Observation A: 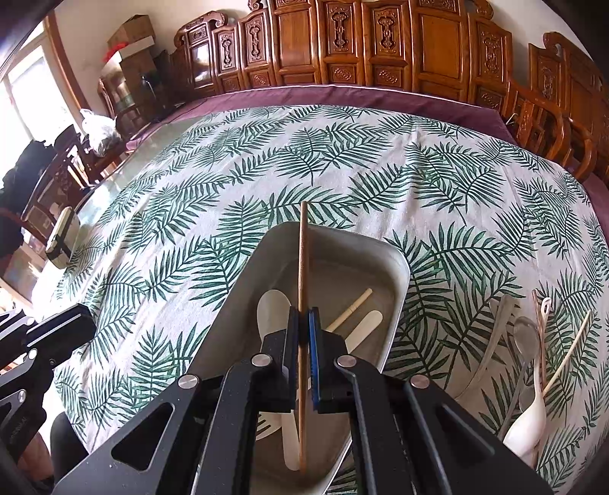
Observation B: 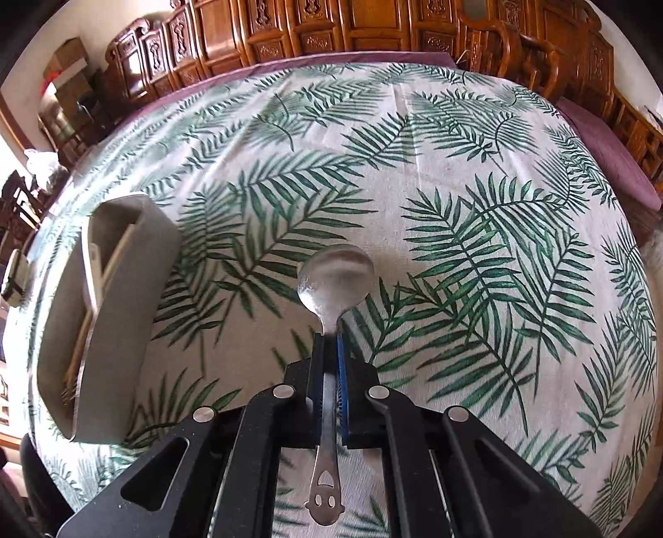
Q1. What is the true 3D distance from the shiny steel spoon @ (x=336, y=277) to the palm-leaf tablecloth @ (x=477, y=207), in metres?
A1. About 0.126 m apart.

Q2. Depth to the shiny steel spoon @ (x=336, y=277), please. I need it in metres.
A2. About 0.137 m.

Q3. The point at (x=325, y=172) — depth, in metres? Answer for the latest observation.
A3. Depth: 0.204 m.

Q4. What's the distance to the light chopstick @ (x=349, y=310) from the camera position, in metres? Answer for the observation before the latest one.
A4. Approximately 0.198 m.

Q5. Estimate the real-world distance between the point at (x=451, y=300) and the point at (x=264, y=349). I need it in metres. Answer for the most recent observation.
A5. Around 0.116 m.

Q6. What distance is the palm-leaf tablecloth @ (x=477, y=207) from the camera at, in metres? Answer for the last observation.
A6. About 0.168 m from the camera.

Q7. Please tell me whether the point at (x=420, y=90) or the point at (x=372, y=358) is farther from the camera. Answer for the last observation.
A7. The point at (x=420, y=90) is the farther one.

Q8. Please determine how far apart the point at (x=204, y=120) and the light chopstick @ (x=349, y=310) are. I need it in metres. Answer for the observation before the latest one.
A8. Looks like 0.681 m.

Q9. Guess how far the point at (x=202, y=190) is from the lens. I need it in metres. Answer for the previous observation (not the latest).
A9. 0.350 m.

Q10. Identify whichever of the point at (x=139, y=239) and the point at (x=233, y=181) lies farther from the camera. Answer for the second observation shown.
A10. The point at (x=233, y=181), it's more distant.

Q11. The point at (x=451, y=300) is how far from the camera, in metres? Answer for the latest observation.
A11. Around 0.141 m.

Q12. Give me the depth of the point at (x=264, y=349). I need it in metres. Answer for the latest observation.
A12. It's 0.145 m away.

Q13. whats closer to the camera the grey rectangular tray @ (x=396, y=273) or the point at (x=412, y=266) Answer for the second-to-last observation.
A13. The closer one is the grey rectangular tray @ (x=396, y=273).

